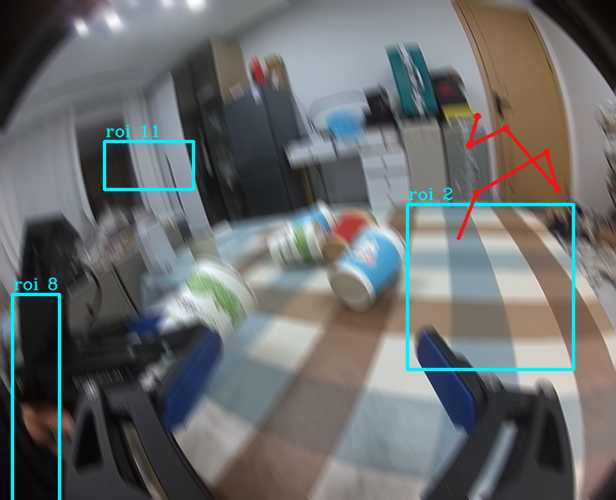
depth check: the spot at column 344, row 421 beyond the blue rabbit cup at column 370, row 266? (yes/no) No.
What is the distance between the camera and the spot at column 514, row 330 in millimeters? 170 millimeters.
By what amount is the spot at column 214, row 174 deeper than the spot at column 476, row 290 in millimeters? 2932 millimeters.
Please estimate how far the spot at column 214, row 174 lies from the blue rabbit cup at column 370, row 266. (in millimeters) 3627 millimeters.
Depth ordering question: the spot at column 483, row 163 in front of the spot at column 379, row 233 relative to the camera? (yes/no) No.
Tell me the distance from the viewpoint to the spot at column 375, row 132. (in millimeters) 2374 millimeters.
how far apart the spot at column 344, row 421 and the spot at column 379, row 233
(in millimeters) 215 millimeters.
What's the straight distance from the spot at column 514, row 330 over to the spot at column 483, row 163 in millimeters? 2697 millimeters.
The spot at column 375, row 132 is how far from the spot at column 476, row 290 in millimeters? 2697 millimeters.
